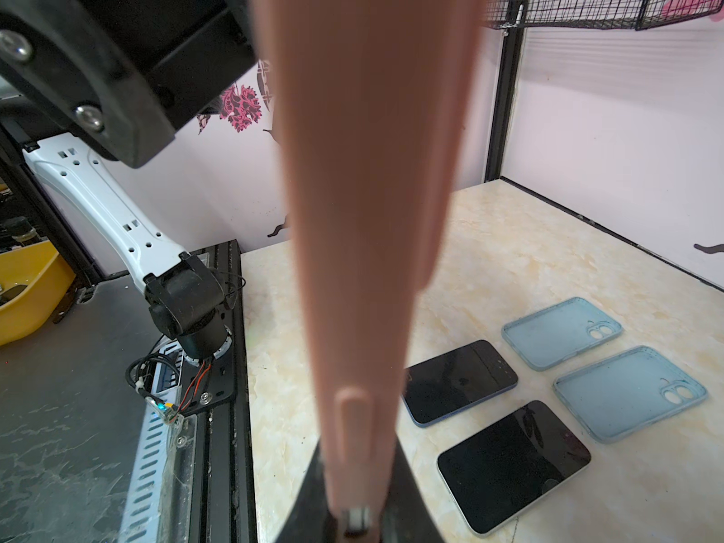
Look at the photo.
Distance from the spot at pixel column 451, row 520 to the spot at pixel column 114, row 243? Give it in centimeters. 46.5 cm
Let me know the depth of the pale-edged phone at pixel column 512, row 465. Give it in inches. 12.7 in
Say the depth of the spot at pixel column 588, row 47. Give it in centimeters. 58.2 cm
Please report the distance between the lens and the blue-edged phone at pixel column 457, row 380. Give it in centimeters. 39.6 cm
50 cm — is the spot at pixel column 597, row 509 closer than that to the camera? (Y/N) Y
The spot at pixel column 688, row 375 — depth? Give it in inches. 14.7 in
